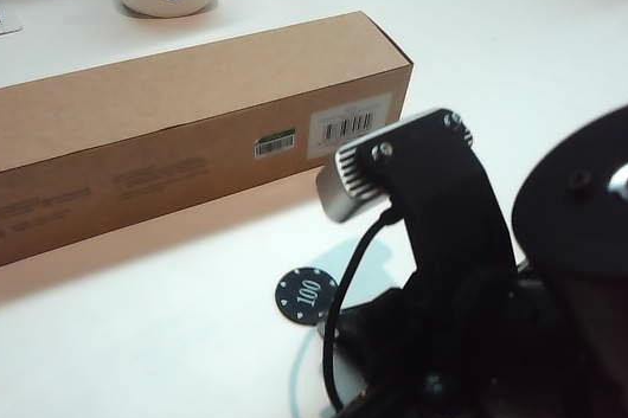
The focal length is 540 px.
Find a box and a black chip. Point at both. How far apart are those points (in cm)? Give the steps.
Box: at (46, 164), depth ~ 27.3 cm
Black chip: at (305, 293), depth ~ 31.7 cm
Difference in the image plane ~ 14.6 cm
Depth difference = 31.7 - 27.3 = 4.4 cm
Total distance = sqrt(difference in the image plane**2 + depth difference**2) = sqrt(14.6**2 + 4.4**2) = 15.2 cm
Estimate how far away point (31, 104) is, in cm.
29.2
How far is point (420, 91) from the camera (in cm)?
43.3
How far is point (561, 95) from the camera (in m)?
0.447
